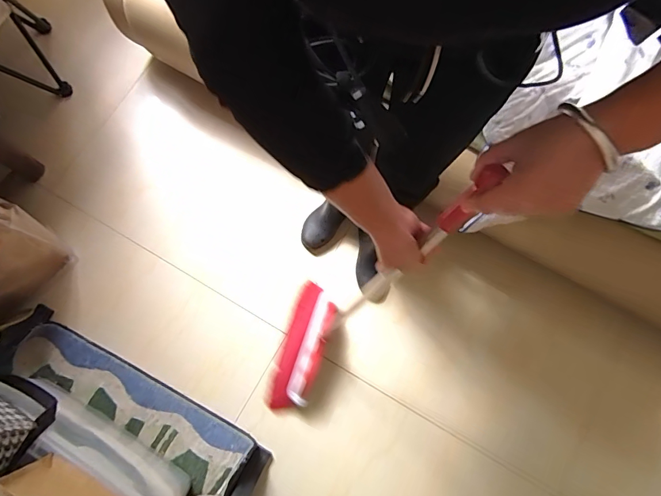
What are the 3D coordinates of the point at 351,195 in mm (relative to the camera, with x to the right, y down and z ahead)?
(23, -59, 464)

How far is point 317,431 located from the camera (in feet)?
3.580

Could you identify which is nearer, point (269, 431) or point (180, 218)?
point (269, 431)

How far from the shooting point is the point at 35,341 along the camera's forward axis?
3.411 ft

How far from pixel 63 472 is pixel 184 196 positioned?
78.2 centimetres

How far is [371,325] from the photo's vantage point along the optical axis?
1141mm

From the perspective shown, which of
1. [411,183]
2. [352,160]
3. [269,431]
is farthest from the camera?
[269,431]

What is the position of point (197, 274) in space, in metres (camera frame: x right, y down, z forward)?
(-0.393, 0.076, 1.183)

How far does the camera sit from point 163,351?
108.5 cm

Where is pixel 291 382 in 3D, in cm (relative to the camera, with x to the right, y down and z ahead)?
(-10.1, 33.8, 103.2)

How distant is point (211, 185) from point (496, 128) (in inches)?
33.13

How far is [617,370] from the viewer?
3.596 ft

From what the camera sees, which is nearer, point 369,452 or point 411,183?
point 411,183

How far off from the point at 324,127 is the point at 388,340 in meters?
0.857

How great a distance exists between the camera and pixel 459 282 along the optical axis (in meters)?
1.192

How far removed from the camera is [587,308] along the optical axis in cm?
113.6

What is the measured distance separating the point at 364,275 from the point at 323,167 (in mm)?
722

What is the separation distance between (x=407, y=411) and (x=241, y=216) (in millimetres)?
737

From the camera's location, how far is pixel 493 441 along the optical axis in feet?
3.661

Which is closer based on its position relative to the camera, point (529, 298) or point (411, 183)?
point (411, 183)

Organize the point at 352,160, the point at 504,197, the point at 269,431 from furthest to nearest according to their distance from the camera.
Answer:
the point at 269,431 > the point at 352,160 > the point at 504,197

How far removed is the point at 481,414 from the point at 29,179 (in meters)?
1.428

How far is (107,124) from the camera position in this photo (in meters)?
1.199
